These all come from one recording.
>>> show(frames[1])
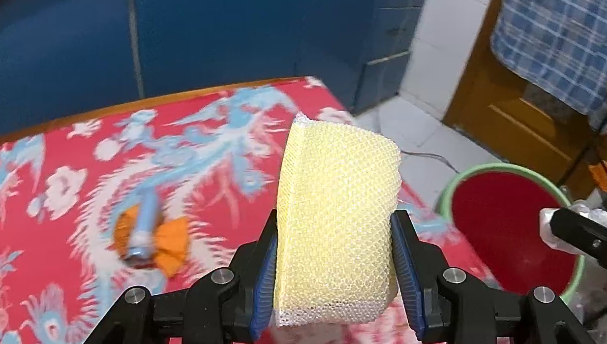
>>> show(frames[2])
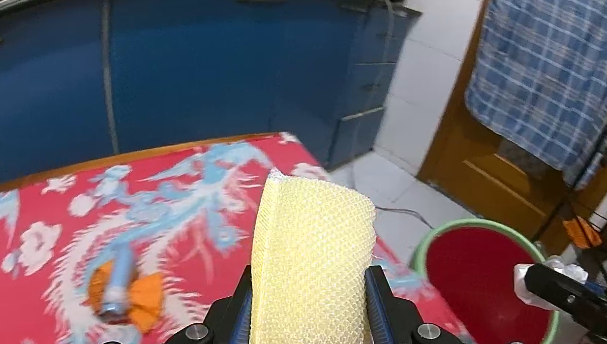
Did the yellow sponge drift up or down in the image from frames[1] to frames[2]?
Down.
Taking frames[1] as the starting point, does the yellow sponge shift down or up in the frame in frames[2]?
Down.
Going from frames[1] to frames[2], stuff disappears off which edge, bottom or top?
Bottom.
